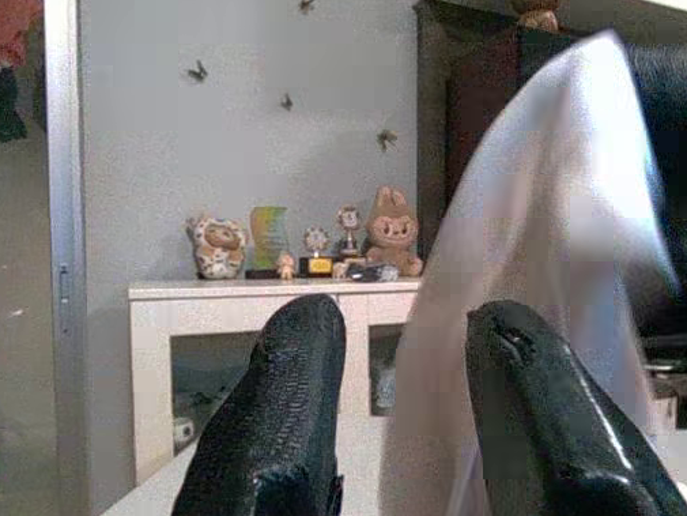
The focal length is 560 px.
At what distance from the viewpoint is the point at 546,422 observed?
6.3 cm

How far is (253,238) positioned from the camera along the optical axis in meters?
1.283

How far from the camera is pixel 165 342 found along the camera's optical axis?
94.7 centimetres

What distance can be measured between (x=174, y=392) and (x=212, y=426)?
961 millimetres

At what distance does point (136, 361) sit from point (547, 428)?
964 millimetres

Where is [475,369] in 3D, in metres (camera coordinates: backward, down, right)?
(-0.091, 0.019, 0.022)

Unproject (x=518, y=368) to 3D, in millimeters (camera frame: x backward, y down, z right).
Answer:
(-73, 15, 24)

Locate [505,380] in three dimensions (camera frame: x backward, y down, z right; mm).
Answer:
(-74, 17, 22)

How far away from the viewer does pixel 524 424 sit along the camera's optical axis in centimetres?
6.6

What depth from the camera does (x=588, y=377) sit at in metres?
0.072

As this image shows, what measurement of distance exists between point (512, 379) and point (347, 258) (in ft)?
4.220

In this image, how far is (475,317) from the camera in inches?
3.60

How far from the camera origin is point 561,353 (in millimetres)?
76

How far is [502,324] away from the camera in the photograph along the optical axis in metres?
0.084

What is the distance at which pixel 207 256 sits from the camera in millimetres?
1242
